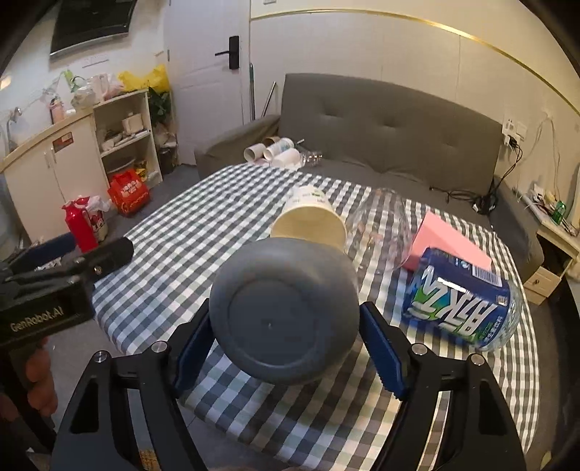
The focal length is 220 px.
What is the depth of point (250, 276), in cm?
8.6
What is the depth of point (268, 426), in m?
0.113
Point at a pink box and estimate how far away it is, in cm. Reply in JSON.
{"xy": [435, 234], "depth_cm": 18.6}
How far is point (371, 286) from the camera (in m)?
0.211
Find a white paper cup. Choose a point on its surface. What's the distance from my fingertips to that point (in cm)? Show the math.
Where the fingertips would meet: pixel (291, 305), depth ≈ 12.9 cm
White paper cup: pixel (307, 218), depth ≈ 20.1 cm
Ahead = object depth - fingertip depth = 20.1 - 12.9 = 7.2 cm
Right of the fingertips ≈ 1.5 cm
Down from the fingertips ≈ -5.9 cm
Distance = sqrt(ahead^2 + right^2 + down^2) = sqrt(7.2^2 + 1.5^2 + (-5.9)^2) = 9.4 cm
